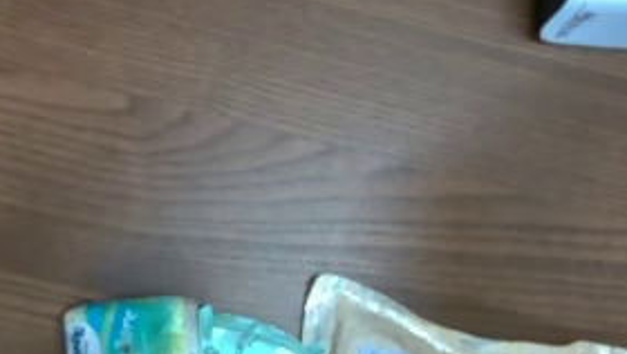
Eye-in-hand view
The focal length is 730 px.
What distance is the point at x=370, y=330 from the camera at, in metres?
0.442 metres.

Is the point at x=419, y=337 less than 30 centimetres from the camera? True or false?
False.

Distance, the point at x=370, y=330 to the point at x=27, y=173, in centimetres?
22.9 centimetres.

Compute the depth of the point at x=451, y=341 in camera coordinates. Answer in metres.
0.452 metres.

